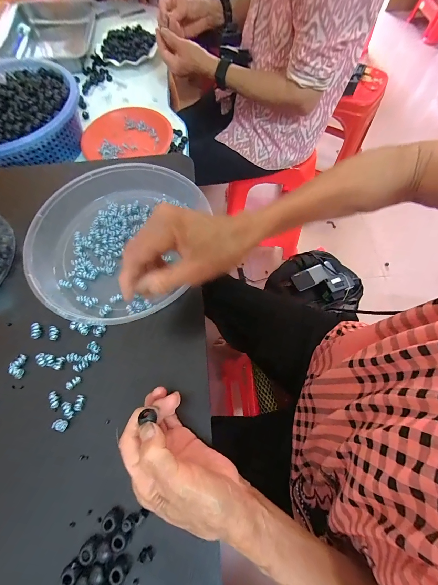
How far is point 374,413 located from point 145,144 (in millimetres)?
660

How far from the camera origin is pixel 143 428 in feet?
0.675

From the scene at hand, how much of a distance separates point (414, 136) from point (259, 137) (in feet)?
6.657

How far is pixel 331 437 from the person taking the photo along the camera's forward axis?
296 millimetres

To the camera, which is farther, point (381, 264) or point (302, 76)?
point (381, 264)

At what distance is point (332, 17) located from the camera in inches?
17.19

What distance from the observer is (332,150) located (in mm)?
1461

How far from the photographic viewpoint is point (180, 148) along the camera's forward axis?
0.563m

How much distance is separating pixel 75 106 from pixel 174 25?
32.5cm

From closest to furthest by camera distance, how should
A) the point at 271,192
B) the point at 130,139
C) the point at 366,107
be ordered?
the point at 130,139
the point at 271,192
the point at 366,107

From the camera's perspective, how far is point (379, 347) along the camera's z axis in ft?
0.834

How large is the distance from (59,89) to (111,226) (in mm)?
380

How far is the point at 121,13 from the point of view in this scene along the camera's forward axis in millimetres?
853

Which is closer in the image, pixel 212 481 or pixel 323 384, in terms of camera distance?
pixel 212 481

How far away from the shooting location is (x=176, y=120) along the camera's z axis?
599 mm

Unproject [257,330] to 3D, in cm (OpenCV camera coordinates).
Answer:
(8.4, 8.3, 54.7)

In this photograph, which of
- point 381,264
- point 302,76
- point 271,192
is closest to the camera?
point 302,76

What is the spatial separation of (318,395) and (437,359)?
17.5 cm

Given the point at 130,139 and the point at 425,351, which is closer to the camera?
the point at 425,351

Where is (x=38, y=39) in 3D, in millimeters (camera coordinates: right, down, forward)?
(-589, -827, 821)

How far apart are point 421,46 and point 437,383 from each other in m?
2.818

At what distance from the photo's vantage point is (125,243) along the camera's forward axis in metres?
0.346

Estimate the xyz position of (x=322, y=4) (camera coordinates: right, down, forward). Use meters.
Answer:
(0.174, -0.483, 0.422)
